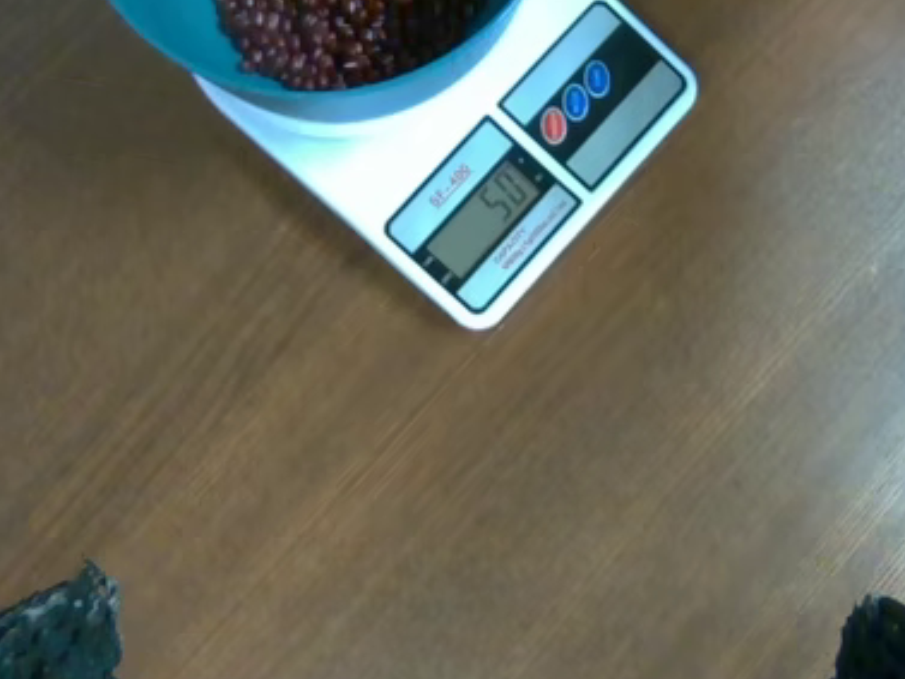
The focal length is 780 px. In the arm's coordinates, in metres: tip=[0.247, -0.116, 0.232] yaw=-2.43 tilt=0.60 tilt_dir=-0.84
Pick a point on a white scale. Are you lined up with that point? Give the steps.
White scale: pixel (471, 178)
Where the gripper would land if lowered vertically: (495, 516)
Offset right in the picture ~ -0.012 m
Offset up in the picture ~ 0.142 m
Picture right, in the arm's axes = (cos(yaw), sin(yaw)) = (cos(-2.43), sin(-2.43)) = (-0.757, -0.653)
Picture up, in the arm's axes = (-sin(yaw), cos(yaw)) = (0.653, -0.757)
Move = offset right * picture right + offset up * picture up = -0.012 * (-0.757, -0.653) + 0.142 * (0.653, -0.757) = (0.102, -0.100) m
Target = tip + move = (0.247, -0.116) + (0.102, -0.100) = (0.349, -0.216) m
Distance to move = sqrt(0.102**2 + (-0.100)**2) = 0.143 m
Lined up (within 0.02 m)? 0.143 >= 0.02, so no
